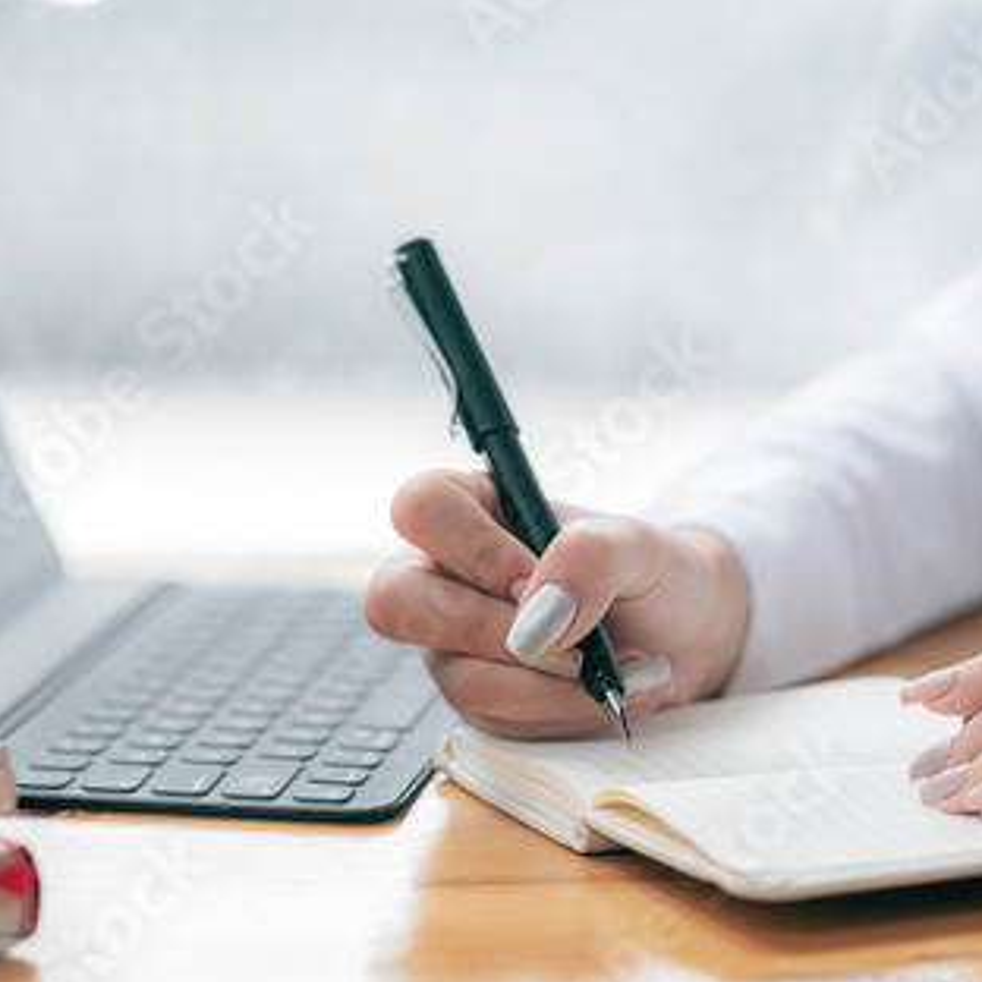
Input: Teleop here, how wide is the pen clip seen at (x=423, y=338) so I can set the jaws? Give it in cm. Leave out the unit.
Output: 0.5
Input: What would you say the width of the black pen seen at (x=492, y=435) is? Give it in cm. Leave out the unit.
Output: 1.3
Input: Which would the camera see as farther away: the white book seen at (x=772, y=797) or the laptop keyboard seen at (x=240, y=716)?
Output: laptop keyboard
